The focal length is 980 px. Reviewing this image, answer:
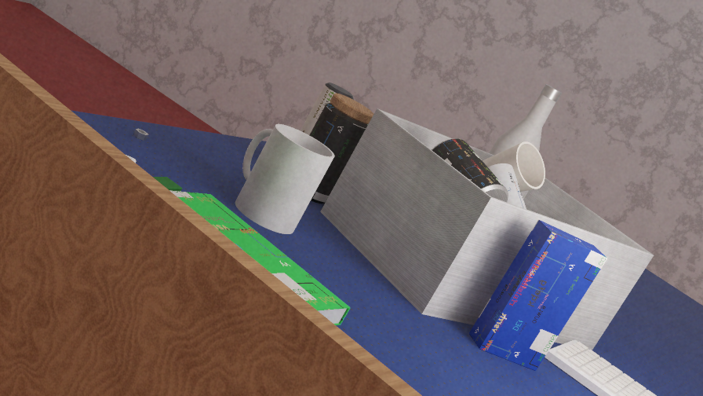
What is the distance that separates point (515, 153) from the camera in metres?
1.401

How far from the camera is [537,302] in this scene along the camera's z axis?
1.195 meters

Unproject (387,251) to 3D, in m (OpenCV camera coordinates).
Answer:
(0.048, 0.071, 1.281)

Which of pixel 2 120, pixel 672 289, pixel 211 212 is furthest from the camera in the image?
pixel 672 289

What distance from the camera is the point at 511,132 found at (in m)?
1.599

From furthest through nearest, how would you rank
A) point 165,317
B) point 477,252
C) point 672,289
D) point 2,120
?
point 672,289, point 477,252, point 2,120, point 165,317

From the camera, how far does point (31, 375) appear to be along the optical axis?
724 mm

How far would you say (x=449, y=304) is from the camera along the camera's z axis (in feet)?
4.041

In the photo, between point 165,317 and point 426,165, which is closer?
point 165,317

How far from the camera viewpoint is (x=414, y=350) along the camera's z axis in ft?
3.565

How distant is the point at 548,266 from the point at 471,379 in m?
0.182

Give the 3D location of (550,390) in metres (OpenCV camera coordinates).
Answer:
(0.244, 0.236, 1.195)

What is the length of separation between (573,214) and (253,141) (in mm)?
556

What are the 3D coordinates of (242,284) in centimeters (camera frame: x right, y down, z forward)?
(-7.0, 5.6, 63.2)

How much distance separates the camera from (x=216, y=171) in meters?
1.322

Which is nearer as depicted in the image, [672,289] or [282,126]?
[282,126]

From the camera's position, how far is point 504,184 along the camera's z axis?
1355mm

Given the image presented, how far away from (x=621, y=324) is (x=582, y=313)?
0.356 m

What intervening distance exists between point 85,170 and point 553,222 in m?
0.719

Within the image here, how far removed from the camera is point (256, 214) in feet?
3.958

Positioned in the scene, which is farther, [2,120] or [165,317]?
[2,120]

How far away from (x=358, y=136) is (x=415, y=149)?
5.57 inches

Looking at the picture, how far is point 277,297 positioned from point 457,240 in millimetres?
605
